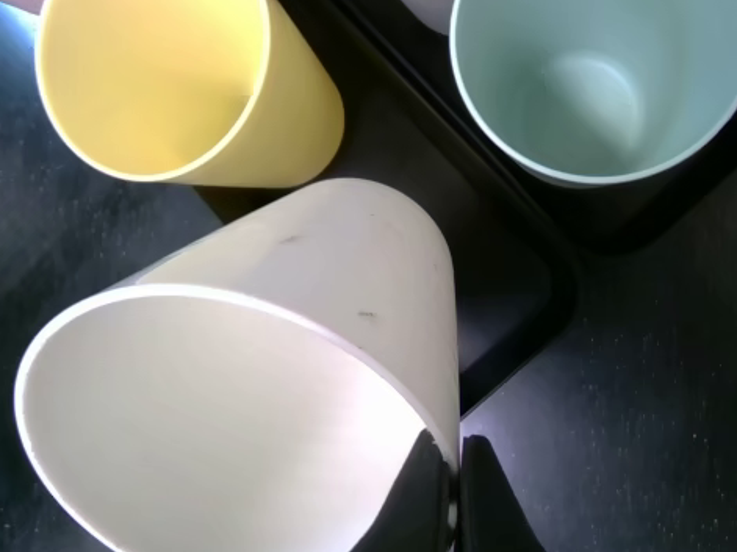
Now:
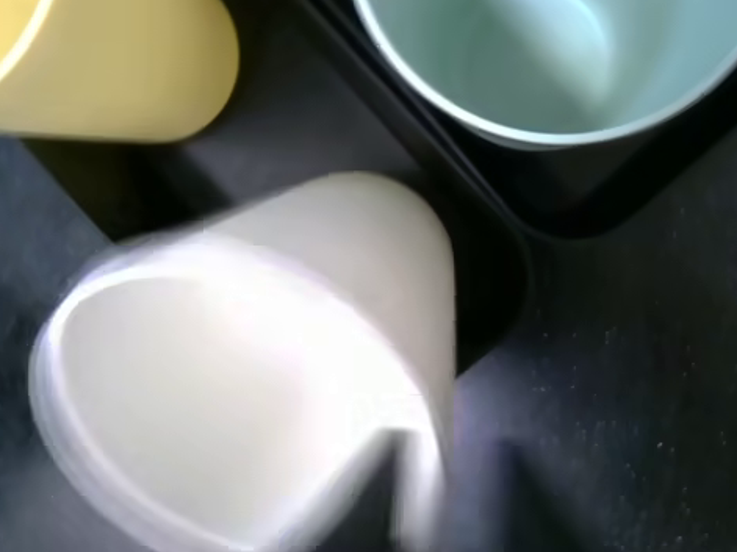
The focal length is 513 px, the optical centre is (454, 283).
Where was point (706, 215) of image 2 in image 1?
[726, 237]
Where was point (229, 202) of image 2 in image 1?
hidden
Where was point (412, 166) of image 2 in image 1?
[479, 202]
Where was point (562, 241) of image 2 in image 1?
[604, 261]
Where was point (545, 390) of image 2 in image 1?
[593, 387]
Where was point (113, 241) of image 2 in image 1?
hidden
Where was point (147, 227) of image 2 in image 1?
hidden
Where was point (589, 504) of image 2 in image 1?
[633, 488]
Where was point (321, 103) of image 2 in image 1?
[406, 155]
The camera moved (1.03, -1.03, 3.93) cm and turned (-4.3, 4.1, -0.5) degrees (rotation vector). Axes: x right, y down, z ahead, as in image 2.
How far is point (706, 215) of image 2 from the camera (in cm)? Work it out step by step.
In image 1: (726, 237)
Lens distortion: small
Without the rotation = (726, 237) rotated by (4.3, -4.1, 0.5) degrees = (683, 202)
Shift in x = 683 − 706 = -23 px
Pixels from centre = 683 − 454 = 229 px
Depth = (focal length × move right − pixels from centre × move ahead) / shift = (513 × 1.03 − 229 × 3.93) / (-23) = (528.39 − 899.97) / (-23) = -371.58 / (-23) = 16.2 cm
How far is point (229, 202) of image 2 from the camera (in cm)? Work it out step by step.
In image 1: hidden, so can't triangulate
Depth by eye ≈ 18.6 cm
